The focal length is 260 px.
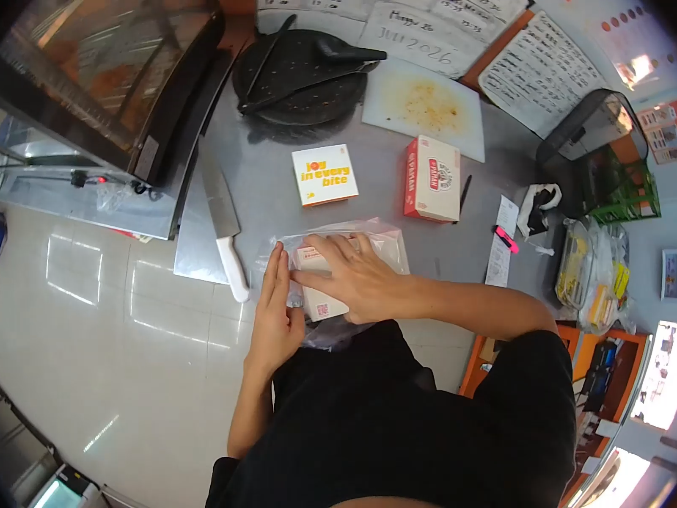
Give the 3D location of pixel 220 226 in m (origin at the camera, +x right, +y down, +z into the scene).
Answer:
(-0.231, -0.055, 0.471)

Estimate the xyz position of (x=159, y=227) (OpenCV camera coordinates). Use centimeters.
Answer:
(-37.8, -5.9, 45.3)

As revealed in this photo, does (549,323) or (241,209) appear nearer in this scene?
(549,323)

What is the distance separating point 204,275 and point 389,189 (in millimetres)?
424

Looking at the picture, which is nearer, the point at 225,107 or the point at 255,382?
the point at 255,382

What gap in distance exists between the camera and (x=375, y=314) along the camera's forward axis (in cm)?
32.5

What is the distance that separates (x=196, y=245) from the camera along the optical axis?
0.46 metres

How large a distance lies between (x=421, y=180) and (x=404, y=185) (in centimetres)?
6.1

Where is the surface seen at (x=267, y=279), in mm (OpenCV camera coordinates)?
(-95, 34, 338)

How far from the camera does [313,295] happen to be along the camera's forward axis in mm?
372

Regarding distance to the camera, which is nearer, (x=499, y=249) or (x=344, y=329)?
(x=344, y=329)

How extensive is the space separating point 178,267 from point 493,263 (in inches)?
29.26

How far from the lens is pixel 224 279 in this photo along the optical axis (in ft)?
1.52

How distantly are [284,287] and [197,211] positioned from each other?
28.3cm

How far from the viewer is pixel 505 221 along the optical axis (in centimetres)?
60.1

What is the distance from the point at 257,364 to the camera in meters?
0.32

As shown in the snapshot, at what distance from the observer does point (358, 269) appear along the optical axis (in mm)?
334

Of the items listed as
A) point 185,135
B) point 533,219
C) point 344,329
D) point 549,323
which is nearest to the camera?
point 549,323

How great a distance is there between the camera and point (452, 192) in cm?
50.2

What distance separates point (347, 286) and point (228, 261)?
0.849 ft

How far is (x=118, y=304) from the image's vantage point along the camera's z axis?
1.13 meters

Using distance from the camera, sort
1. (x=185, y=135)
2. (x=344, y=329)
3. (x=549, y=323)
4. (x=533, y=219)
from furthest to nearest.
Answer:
1. (x=533, y=219)
2. (x=185, y=135)
3. (x=344, y=329)
4. (x=549, y=323)

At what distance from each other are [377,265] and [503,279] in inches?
18.34
